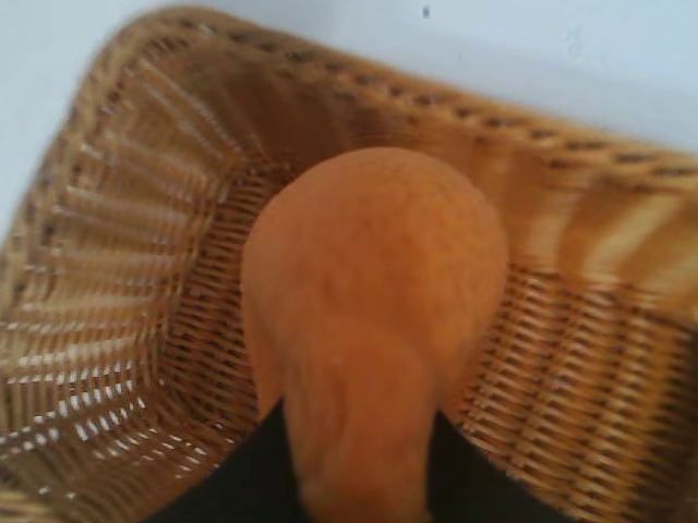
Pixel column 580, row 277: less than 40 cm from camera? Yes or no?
yes
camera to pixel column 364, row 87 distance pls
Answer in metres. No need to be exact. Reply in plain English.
The distance between the lens and pixel column 364, row 87 is 0.19 m.
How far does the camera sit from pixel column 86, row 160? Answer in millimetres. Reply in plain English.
The camera sees pixel column 86, row 160 at a depth of 208 mm.
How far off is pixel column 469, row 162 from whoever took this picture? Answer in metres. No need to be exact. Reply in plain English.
Measured from the camera, pixel column 469, row 162 is 0.19 m away.
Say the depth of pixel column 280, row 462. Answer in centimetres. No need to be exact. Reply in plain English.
Pixel column 280, row 462 sits 8 cm from the camera.
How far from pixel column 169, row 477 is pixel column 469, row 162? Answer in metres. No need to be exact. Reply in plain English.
The 3D distance between pixel column 469, row 162 and pixel column 169, row 477 comes to 0.16 m.
